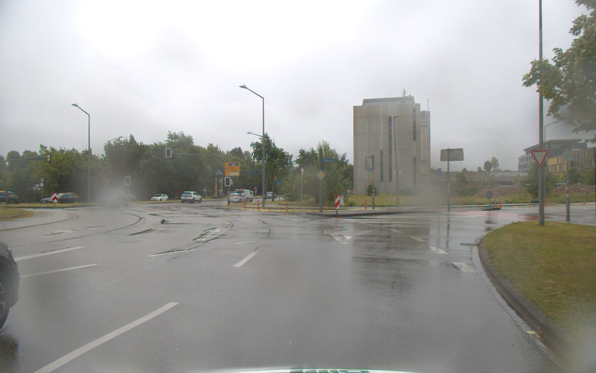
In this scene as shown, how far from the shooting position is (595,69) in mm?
14588

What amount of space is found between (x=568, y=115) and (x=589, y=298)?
41.1 feet

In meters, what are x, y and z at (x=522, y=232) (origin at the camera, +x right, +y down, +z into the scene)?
(7.26, 1.53, 16.57)

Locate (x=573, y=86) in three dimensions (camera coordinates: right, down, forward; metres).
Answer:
(8.05, -2.73, 14.90)

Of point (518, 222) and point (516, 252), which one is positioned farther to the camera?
point (518, 222)

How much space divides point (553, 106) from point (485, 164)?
21.9 metres

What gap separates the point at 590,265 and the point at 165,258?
8.10 m

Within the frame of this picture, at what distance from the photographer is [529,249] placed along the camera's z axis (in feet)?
38.7

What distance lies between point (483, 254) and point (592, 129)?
775 cm

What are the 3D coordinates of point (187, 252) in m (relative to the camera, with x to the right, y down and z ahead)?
(-2.53, 1.44, 10.99)

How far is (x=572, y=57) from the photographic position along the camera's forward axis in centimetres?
1546

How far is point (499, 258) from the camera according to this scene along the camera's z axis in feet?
32.5

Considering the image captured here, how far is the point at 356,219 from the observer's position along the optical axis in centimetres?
2520

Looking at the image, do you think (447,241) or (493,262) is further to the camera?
(447,241)

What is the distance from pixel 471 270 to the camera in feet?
30.2

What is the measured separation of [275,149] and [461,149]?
47244 millimetres

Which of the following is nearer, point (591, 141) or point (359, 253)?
point (591, 141)

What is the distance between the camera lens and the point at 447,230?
117ft

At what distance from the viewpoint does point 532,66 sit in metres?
15.7

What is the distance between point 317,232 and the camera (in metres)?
30.7

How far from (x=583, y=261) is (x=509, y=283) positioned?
11.5ft

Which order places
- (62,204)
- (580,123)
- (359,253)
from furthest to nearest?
(62,204)
(359,253)
(580,123)

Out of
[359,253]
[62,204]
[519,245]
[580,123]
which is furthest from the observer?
[62,204]
